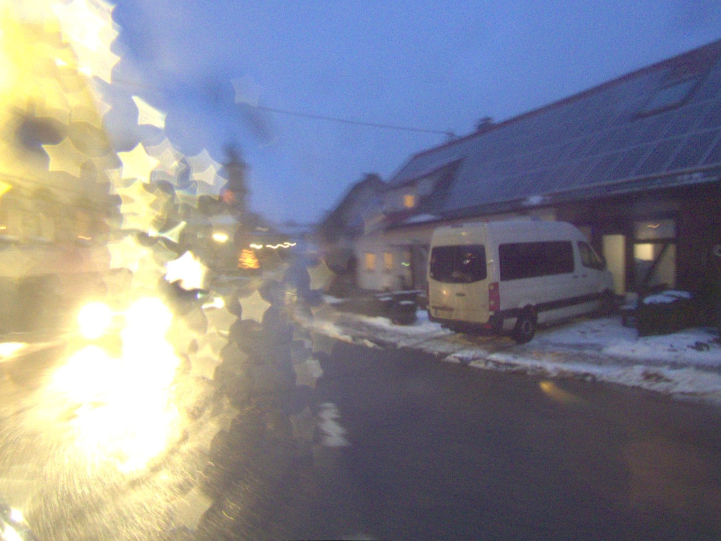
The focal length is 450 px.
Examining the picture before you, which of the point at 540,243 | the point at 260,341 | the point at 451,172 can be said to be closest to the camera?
the point at 540,243

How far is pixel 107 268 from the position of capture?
17.4 metres

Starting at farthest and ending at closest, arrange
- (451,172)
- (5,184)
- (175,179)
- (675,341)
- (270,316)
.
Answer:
(175,179), (451,172), (270,316), (5,184), (675,341)

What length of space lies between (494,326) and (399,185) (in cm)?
1509

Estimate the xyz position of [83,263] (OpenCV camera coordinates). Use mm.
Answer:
(-9935, -235, 15731)

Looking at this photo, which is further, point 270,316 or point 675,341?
point 270,316

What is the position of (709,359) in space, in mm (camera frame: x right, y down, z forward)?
(6013, 1493, 8030)

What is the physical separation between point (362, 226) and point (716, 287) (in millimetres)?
18014

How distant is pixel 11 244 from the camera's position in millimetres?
12170

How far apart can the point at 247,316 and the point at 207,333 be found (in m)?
5.32

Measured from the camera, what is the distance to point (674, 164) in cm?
1127

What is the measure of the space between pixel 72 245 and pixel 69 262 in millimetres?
597

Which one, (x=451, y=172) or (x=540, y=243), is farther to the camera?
(x=451, y=172)

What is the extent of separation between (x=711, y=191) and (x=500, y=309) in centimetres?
621

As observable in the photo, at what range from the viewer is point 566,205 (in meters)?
15.4

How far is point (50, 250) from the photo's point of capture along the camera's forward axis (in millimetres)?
13933

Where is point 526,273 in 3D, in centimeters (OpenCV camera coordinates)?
(355, 6, 979)

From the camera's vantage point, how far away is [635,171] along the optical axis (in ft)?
39.8

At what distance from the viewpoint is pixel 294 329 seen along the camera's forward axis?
1359 centimetres

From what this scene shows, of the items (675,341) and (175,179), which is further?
(175,179)

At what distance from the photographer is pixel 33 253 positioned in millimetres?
13098

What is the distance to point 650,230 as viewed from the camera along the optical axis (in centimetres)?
1259

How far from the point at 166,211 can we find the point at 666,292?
42.1 m
